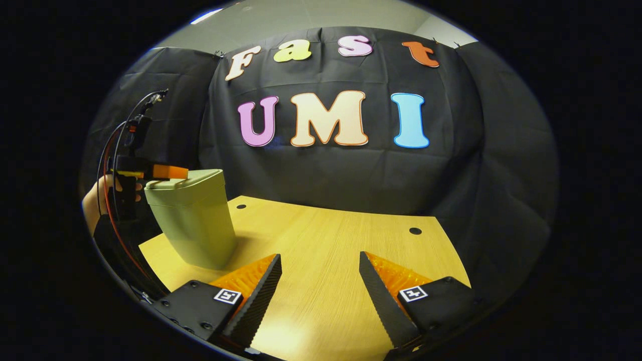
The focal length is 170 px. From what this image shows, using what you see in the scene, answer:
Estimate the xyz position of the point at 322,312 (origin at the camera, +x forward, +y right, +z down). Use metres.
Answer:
(0.266, 0.014, 0.278)

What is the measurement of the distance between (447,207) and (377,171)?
1.395 feet

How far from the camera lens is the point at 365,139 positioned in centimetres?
66.2

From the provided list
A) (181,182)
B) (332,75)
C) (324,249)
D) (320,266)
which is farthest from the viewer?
(332,75)

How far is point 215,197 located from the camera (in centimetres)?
36.7

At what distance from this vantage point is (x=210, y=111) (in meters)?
0.865

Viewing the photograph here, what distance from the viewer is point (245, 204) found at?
2.821 feet

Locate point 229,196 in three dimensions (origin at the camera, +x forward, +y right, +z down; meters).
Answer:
(1.054, -0.613, -0.002)

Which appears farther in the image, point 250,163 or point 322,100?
point 250,163

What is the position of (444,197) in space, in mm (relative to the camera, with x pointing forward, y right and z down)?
(622, 616, 4)

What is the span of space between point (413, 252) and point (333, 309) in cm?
33.2

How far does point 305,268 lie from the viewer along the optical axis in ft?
1.353

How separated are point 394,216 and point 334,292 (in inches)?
20.69

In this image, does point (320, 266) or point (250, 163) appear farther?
point (250, 163)

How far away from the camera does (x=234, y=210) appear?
0.779 m

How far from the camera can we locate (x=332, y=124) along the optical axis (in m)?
0.685

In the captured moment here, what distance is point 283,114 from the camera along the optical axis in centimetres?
73.8

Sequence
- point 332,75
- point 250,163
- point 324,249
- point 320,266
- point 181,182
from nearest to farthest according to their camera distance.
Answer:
1. point 181,182
2. point 320,266
3. point 324,249
4. point 332,75
5. point 250,163

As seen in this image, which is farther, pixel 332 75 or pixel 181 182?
pixel 332 75

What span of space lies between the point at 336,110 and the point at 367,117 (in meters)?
0.145

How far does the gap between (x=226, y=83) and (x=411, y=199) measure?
141.0 centimetres

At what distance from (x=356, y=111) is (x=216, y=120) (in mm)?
916

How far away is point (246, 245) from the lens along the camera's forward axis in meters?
0.501
